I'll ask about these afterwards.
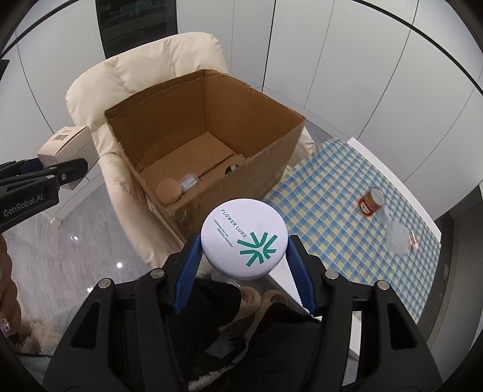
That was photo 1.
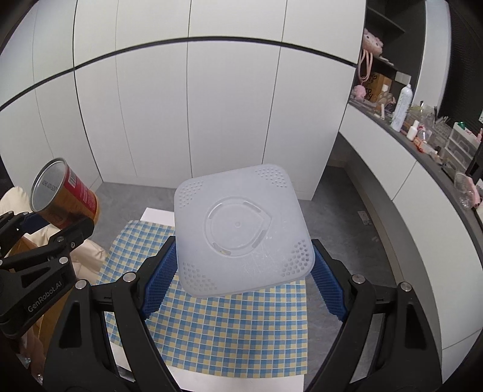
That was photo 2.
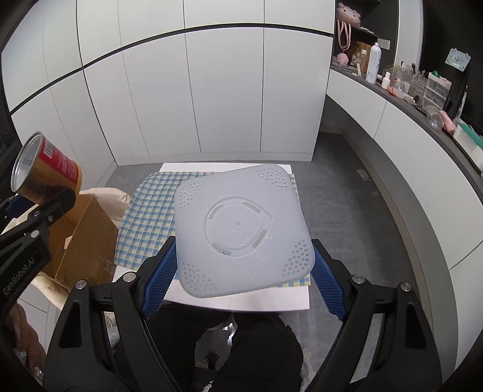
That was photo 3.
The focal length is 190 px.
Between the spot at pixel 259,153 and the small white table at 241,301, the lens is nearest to the small white table at 241,301.
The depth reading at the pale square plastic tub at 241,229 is 103 mm.
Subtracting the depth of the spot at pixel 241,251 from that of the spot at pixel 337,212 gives 1024 mm.
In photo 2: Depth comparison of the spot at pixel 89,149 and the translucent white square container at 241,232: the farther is the spot at pixel 89,149.
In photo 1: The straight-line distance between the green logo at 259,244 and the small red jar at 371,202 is 393 mm.
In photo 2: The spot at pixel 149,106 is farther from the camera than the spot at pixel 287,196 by 815 mm.
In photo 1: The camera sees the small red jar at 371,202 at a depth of 366 mm.
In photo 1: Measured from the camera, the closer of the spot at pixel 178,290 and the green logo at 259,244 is the spot at pixel 178,290.
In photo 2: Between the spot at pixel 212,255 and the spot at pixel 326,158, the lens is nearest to the spot at pixel 212,255.
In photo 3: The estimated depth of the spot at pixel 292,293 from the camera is 399 mm.
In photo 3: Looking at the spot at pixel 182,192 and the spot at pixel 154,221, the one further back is the spot at pixel 154,221.
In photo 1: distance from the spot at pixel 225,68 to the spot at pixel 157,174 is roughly 402 mm
